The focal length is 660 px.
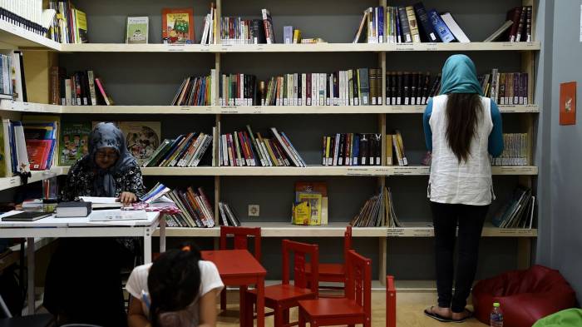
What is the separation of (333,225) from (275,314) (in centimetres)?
148

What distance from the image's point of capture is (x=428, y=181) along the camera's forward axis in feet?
15.6

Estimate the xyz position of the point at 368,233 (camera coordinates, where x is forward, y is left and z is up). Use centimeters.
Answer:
(473, -56, -50)

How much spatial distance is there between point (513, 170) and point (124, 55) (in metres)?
2.99

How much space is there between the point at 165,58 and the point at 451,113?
222cm

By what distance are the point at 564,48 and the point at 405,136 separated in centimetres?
128

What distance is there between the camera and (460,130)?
404cm

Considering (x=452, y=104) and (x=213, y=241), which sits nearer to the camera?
(x=452, y=104)

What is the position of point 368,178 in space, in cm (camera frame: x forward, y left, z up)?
(507, -60, -11)

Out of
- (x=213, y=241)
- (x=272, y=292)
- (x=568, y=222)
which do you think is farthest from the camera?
(x=213, y=241)

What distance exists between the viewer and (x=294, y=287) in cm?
377

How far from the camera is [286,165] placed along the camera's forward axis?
4828 millimetres

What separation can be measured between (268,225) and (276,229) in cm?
16

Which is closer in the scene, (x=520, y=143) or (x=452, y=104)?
(x=452, y=104)

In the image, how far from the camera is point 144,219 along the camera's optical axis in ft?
10.7

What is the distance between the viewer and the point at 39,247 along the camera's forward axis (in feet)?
14.2

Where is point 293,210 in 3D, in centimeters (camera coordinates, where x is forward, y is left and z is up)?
(494, -2, -35)

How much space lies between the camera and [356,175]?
480 centimetres

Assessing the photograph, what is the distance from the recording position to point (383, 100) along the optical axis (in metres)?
4.73

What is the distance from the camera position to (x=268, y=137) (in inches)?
197

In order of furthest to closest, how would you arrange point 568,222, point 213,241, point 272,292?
point 213,241
point 568,222
point 272,292

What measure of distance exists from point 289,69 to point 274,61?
0.42 feet
